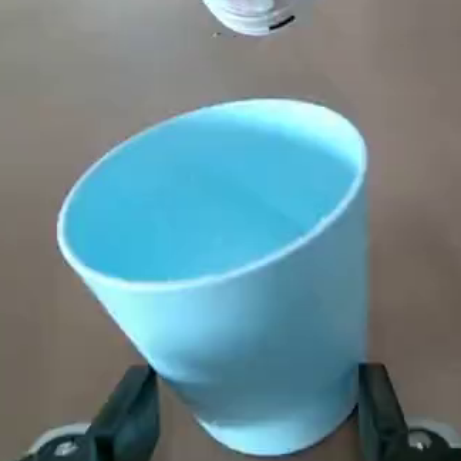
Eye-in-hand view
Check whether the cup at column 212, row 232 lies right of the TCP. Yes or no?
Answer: No
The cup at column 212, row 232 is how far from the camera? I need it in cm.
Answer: 17.4
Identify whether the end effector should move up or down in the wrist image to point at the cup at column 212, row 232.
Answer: up
